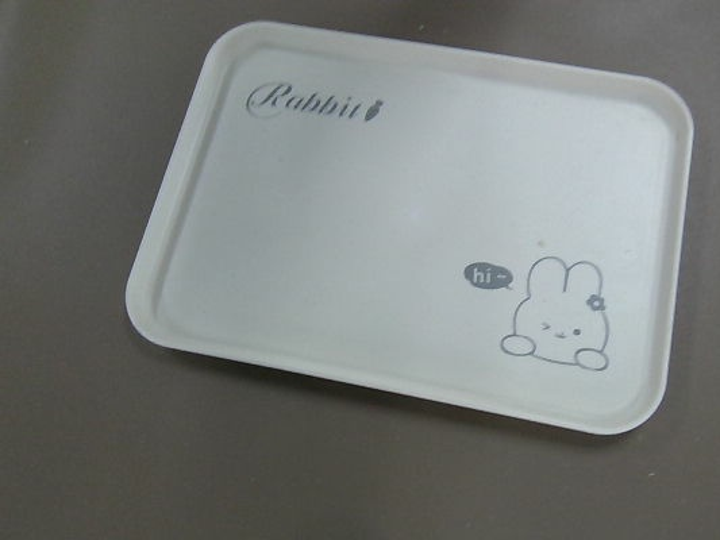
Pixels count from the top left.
0.16 metres wide hole, the cream tray pass or not
A) Yes
B) No
Answer: B) No
How far back from the lens is the cream tray?
A) 0.24 metres
B) 0.38 metres
Answer: B) 0.38 metres
